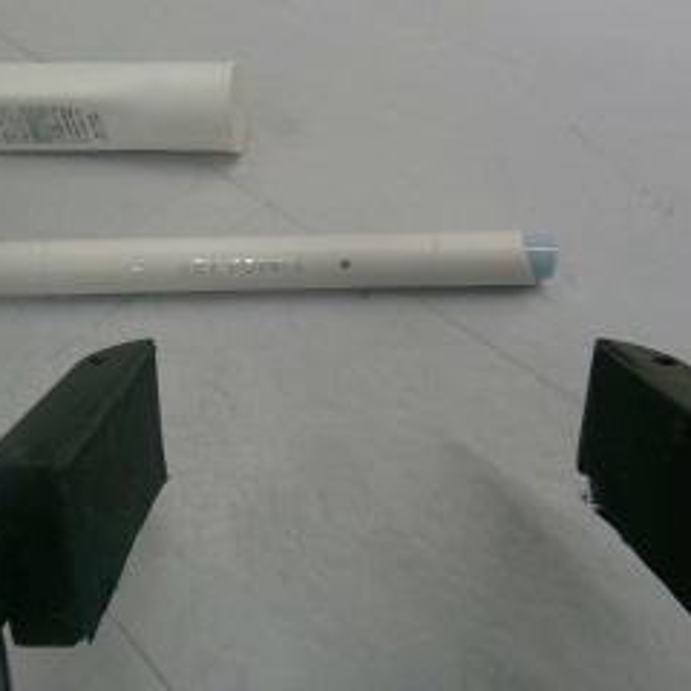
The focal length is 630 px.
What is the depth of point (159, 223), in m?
0.168
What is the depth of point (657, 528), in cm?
8.0
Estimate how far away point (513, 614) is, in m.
0.108
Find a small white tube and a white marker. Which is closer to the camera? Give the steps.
Small white tube: pixel (84, 107), depth ≈ 17.1 cm
White marker: pixel (240, 266), depth ≈ 14.5 cm
Comparison: 14.5 < 17.1
Closer to the camera: white marker
